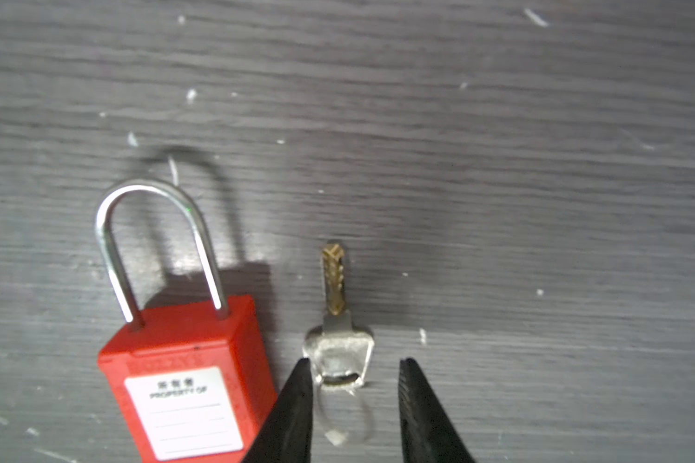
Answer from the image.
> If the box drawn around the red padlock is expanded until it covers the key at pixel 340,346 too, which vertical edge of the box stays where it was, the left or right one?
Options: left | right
left
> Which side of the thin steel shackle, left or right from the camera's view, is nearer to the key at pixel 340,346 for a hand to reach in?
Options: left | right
right
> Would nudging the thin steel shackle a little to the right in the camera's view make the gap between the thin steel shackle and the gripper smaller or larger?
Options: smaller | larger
smaller
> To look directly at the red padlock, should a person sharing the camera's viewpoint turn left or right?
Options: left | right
left
